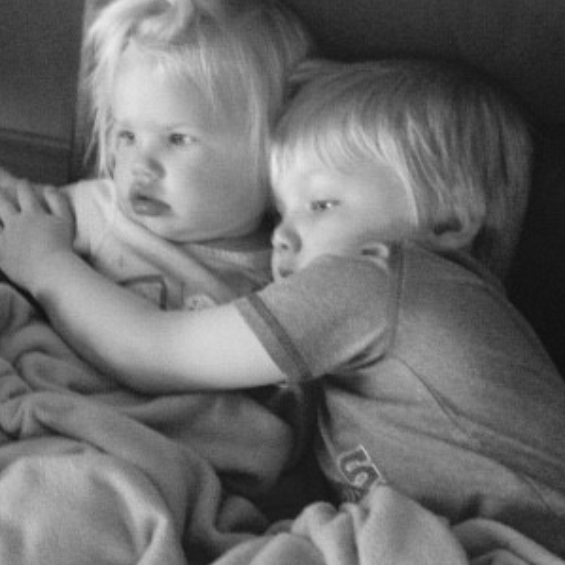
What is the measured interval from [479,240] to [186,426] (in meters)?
0.31

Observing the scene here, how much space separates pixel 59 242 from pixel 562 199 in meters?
0.46

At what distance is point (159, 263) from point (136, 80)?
170 mm

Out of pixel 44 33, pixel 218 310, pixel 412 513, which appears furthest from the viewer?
pixel 44 33

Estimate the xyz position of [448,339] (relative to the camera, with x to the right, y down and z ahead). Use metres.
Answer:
(0.13, 0.04, 0.93)

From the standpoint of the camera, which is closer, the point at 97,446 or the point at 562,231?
the point at 97,446

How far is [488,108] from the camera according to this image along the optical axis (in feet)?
3.34

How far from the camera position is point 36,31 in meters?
1.78

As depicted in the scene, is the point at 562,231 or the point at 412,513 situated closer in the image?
the point at 412,513

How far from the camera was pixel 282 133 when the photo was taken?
106 centimetres

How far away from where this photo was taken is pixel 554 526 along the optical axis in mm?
893

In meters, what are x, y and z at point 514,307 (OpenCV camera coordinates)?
(0.21, 0.02, 1.08)

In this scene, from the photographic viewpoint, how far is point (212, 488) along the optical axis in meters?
0.94

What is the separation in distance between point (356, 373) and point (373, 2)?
1.02 ft

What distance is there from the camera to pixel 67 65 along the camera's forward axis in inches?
71.2

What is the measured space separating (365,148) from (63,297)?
0.29m

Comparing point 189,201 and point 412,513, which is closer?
point 412,513

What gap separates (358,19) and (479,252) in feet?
0.76

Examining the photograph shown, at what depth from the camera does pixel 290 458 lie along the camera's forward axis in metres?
1.04

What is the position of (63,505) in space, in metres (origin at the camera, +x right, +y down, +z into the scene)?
(-0.16, 0.16, 0.86)

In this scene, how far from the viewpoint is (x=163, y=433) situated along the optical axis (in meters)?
0.99

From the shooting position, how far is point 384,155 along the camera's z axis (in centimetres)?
101

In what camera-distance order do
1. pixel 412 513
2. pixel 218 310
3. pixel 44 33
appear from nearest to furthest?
pixel 412 513 < pixel 218 310 < pixel 44 33
